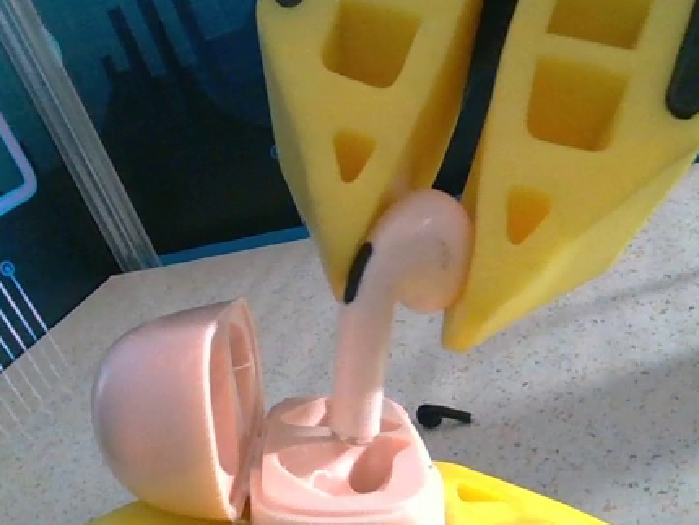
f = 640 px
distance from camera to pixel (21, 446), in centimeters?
51.0 cm.
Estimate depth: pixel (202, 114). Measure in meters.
Roughly 0.751 m from the viewpoint.
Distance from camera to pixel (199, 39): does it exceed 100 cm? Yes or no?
No.
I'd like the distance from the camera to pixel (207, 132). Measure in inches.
Looks like 30.0 in.
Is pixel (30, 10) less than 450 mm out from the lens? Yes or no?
No.
